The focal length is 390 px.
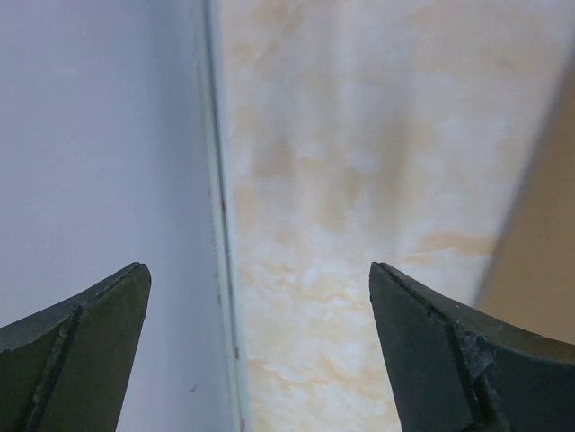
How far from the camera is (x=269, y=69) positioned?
0.222m

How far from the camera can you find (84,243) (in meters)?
0.231

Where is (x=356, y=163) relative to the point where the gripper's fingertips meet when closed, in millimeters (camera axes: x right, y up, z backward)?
(48, 47, -63)

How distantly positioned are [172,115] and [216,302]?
146 mm

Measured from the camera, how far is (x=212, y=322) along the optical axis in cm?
31.0

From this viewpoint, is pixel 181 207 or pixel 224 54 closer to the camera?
pixel 224 54

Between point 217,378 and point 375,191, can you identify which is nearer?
point 375,191

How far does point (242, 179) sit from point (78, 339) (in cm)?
17.6

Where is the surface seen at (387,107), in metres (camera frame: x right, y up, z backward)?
(0.049, 0.054, -0.196)

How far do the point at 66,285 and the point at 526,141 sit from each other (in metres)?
0.251

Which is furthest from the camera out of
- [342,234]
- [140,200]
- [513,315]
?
[140,200]

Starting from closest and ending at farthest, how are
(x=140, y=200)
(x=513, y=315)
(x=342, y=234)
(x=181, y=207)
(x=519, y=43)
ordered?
(x=519, y=43)
(x=513, y=315)
(x=342, y=234)
(x=140, y=200)
(x=181, y=207)

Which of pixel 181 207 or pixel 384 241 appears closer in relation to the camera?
pixel 384 241

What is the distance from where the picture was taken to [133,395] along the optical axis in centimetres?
27.4

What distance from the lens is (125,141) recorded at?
0.250 m

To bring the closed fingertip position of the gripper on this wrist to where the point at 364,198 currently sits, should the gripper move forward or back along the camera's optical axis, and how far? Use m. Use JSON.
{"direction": "forward", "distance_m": 0.065}

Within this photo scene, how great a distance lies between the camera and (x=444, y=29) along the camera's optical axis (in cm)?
17.5

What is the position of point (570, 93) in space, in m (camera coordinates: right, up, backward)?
(0.111, 0.048, -0.160)

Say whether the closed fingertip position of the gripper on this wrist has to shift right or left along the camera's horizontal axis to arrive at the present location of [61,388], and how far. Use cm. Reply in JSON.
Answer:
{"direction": "left", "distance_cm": 3.6}

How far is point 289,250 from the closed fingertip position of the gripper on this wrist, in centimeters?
10.0

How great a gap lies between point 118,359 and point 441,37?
0.182m

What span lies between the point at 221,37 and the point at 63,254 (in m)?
0.161

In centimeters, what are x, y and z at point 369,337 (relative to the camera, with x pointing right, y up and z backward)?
(4.8, -7.3, -23.5)

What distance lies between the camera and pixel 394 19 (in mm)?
184

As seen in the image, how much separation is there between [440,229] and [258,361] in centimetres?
16.7

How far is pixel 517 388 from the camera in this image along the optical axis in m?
0.065

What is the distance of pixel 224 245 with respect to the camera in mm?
278
